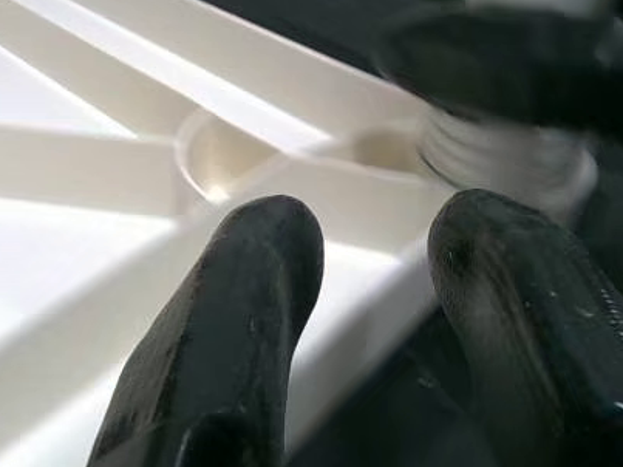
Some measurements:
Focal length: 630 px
* **depth at point (65, 67) (centimeters):** 23.3
* **point (393, 116) depth (from camera) (centimeters):** 18.8
* **point (492, 201) depth (from camera) (centimeters):** 8.7
* **proximity winner point (481, 172) vs point (76, 79):** point (481, 172)
* **point (67, 113) depth (from camera) (centimeters):** 21.7
* **depth reading for point (146, 96) (centimeters):** 20.7
